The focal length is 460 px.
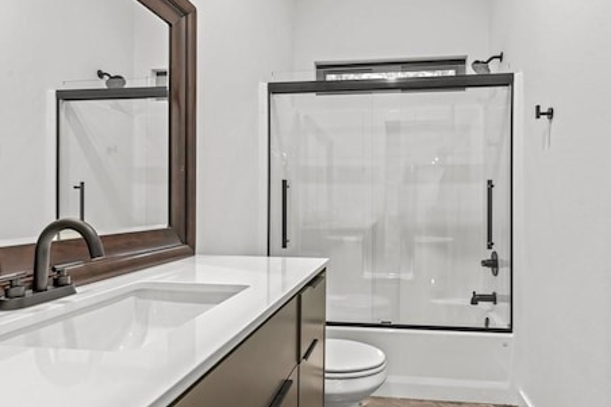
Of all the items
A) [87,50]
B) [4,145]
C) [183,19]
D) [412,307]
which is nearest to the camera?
[4,145]

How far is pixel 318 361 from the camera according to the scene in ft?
4.87

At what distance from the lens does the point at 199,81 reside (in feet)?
6.28

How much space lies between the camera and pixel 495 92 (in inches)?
102

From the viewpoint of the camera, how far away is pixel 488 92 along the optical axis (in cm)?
262

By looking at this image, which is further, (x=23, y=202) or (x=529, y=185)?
(x=529, y=185)

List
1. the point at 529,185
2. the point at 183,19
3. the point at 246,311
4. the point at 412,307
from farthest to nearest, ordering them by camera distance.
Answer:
the point at 412,307, the point at 529,185, the point at 183,19, the point at 246,311

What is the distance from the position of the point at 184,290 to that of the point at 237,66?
149cm

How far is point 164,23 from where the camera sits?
66.4 inches

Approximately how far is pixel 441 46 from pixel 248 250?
7.12 feet

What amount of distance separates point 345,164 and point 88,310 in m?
2.00

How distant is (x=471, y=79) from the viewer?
2.61m

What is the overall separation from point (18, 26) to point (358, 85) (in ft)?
6.41

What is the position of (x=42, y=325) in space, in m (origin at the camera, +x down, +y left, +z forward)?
(0.23, 0.49, 0.92)

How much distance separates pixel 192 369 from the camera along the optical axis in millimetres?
602

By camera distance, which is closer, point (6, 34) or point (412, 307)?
point (6, 34)

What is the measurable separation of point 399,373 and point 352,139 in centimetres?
141

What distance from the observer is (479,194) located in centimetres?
265

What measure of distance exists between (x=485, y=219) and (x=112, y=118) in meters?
2.05

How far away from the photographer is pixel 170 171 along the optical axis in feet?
5.66

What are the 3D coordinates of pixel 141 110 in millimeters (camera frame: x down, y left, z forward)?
(-310, 540, 1592)

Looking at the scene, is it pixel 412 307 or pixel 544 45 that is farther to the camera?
pixel 412 307

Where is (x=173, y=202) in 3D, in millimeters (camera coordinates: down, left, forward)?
(-4, 479, 1747)
